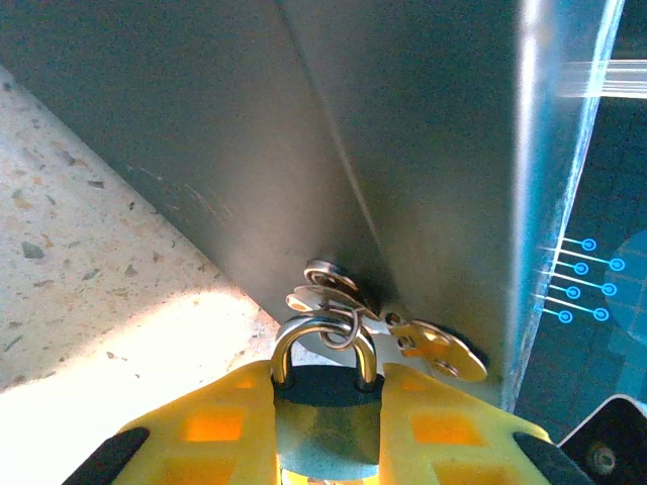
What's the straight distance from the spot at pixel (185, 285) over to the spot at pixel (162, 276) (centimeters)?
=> 0.8 cm
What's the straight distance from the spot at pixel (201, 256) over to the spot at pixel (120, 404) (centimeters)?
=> 4.3 cm
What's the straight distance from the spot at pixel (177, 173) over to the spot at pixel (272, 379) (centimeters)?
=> 4.4 cm
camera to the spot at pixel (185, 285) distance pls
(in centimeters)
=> 10.8 cm
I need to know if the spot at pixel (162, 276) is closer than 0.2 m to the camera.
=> Yes
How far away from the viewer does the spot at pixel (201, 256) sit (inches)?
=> 4.3 in
